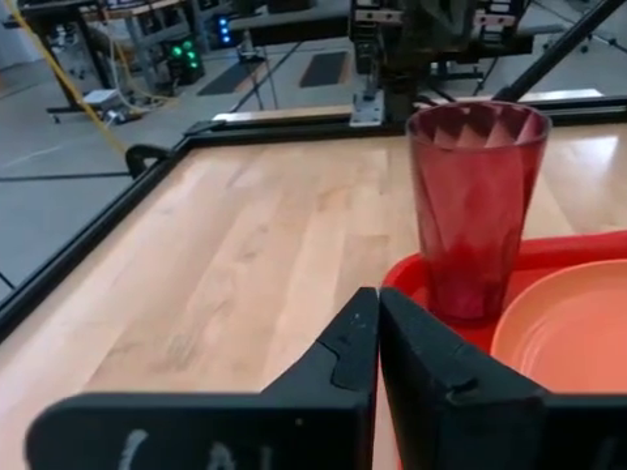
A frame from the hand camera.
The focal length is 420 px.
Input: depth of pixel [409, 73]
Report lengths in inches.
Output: roughly 25.5 in
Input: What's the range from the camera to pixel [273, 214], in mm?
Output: roughly 535 mm
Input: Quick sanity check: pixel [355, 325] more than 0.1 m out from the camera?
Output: no
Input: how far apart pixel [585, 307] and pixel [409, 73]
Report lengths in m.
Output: roughly 0.461 m
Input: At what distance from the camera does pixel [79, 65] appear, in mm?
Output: roughly 4865 mm
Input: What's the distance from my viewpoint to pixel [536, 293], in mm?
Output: roughly 307 mm
